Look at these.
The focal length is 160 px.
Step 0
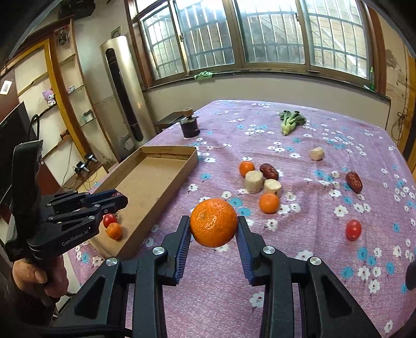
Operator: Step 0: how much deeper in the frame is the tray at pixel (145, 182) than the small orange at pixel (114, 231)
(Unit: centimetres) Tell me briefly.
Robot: 12.9 centimeters more distance.
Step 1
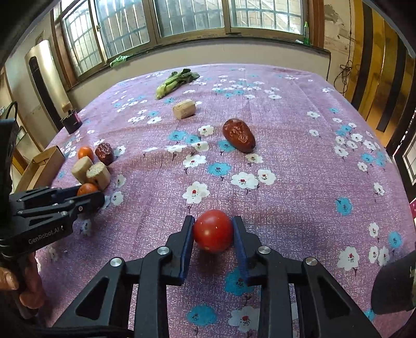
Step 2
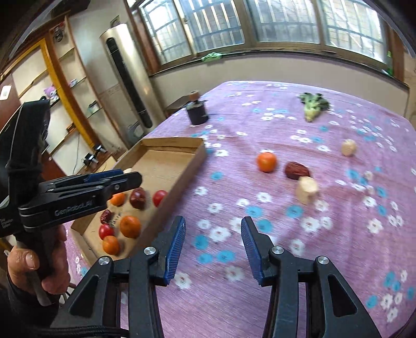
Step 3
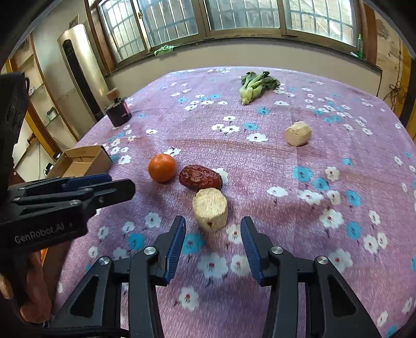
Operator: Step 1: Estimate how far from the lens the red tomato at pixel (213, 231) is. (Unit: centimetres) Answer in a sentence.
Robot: The camera is 10.4 centimeters from the red tomato at pixel (213, 231).
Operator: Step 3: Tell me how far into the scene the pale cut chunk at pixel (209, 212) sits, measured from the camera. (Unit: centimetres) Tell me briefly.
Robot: Somewhere near 12.8 centimeters.
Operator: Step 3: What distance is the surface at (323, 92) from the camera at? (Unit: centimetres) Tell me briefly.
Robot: Somewhere near 28.6 centimeters.
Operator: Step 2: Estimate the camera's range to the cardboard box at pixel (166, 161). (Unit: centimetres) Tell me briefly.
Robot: Approximately 34.8 centimeters.
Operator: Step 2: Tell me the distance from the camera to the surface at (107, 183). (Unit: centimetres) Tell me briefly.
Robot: 12.5 centimeters or so.
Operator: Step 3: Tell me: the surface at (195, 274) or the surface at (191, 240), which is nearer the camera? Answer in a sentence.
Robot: The surface at (195, 274) is closer to the camera.
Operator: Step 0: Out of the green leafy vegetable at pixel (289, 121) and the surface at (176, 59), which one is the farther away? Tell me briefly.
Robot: The surface at (176, 59).
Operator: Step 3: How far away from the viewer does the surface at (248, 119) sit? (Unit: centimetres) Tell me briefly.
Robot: 24.2 centimeters, roughly.
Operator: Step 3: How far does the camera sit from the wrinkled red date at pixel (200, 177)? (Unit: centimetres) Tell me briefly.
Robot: Close to 15.3 centimeters.
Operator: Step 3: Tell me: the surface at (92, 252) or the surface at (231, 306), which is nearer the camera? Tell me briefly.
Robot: The surface at (231, 306).
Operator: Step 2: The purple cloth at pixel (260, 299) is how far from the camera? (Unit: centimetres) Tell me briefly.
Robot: About 13.4 centimeters from the camera.
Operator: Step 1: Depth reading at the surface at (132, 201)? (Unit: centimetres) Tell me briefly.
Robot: Roughly 15.4 centimeters from the viewpoint.
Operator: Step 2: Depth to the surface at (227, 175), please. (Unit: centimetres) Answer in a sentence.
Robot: I'd estimate 27.3 centimeters.
